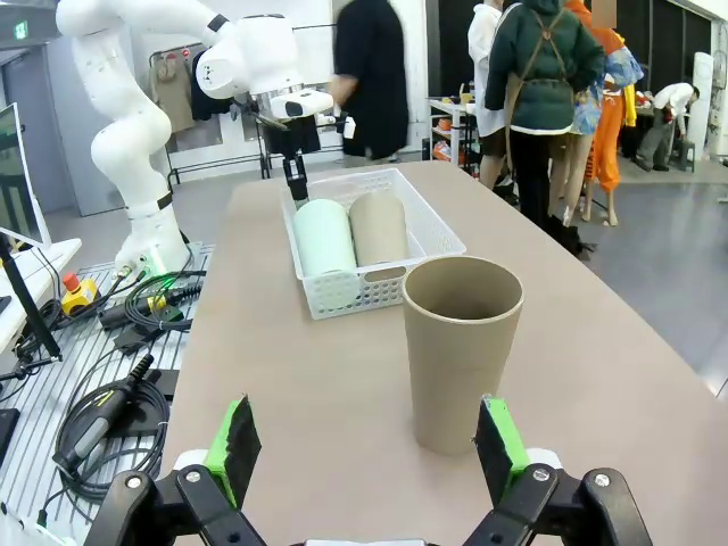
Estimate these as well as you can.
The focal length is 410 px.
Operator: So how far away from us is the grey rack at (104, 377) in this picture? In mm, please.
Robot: 642mm from the camera.
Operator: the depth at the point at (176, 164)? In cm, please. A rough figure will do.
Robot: Approximately 384cm.
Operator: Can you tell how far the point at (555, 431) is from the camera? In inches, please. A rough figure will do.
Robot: About 14in from the camera.
